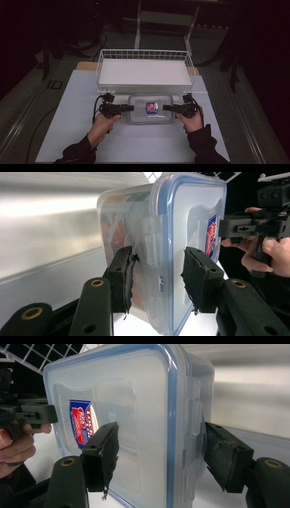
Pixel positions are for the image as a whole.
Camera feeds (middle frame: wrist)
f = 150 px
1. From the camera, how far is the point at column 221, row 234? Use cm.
20.7
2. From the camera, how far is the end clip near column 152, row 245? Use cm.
9.1
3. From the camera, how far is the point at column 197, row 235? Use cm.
16.2
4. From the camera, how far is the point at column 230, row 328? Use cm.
6.4
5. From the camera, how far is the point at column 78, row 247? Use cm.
17.2
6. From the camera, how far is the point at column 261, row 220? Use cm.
19.9
